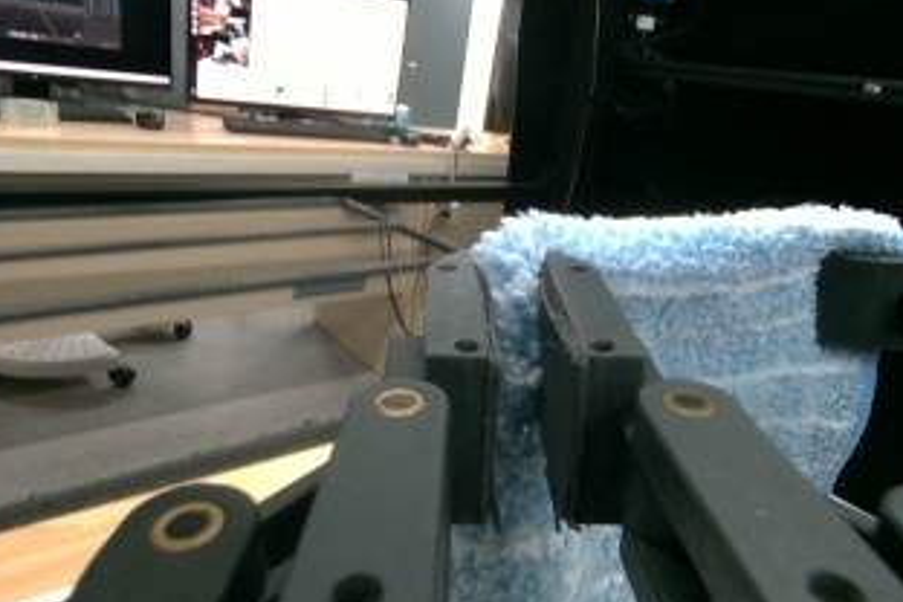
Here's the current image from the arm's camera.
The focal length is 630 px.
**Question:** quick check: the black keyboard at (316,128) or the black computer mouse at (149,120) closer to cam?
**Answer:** The black computer mouse

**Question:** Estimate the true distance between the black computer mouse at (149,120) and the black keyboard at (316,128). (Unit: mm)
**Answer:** About 441 mm

